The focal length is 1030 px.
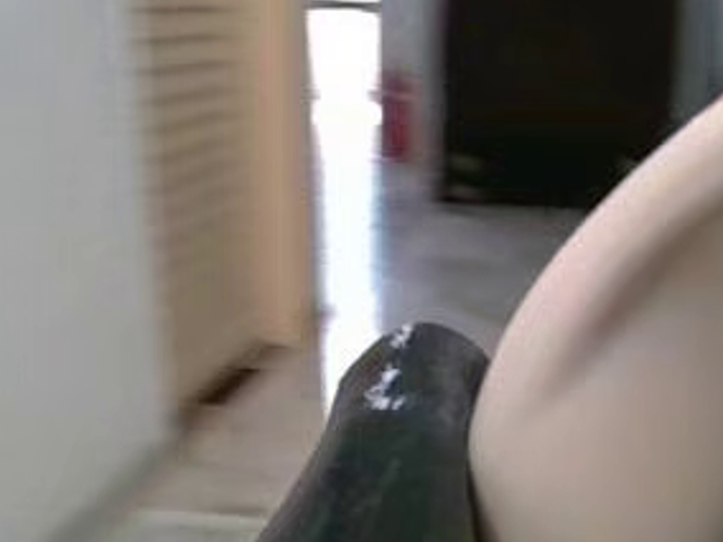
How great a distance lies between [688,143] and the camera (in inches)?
2.22

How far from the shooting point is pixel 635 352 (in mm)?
62

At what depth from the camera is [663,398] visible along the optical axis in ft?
0.204

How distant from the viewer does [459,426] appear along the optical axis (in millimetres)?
73

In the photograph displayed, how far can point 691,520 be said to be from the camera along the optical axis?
0.065 meters

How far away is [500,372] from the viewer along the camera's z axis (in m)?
0.068

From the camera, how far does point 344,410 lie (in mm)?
78

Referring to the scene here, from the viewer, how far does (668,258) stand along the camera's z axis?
59 millimetres
